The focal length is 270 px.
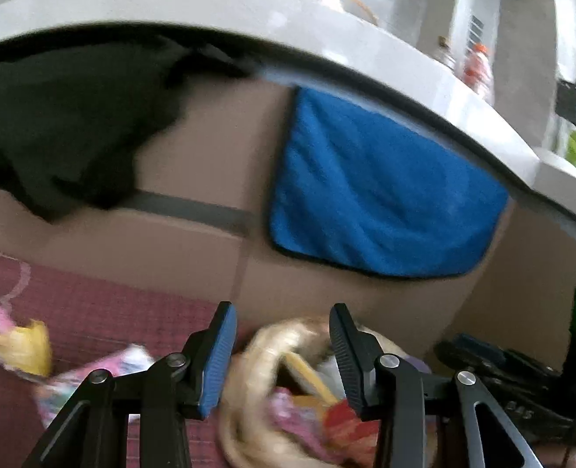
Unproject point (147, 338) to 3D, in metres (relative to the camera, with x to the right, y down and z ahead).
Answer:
(-0.139, 0.104, 0.227)

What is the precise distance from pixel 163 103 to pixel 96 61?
3.50 inches

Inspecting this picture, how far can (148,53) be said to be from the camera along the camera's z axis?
0.502 feet

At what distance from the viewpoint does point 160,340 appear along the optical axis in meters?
0.230

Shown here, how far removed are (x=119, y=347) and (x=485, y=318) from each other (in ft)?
1.750

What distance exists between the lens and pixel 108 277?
26.3 cm

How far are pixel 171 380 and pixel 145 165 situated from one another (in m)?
0.214

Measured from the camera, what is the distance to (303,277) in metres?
0.307

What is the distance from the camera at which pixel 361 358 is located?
0.075m

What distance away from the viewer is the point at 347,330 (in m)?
0.092

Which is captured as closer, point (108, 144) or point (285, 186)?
point (108, 144)

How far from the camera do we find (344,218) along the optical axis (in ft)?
0.858

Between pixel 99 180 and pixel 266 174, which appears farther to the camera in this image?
pixel 266 174

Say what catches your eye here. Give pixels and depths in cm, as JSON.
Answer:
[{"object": "red paper cup", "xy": [345, 420], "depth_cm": 17.8}, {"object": "beige trash bag", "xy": [249, 449], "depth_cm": 17.0}]

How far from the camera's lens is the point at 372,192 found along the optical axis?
262 millimetres

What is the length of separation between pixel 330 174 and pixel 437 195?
0.460 ft

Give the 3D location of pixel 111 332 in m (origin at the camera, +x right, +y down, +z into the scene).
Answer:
(-0.177, 0.099, 0.214)

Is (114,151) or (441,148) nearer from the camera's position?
(114,151)
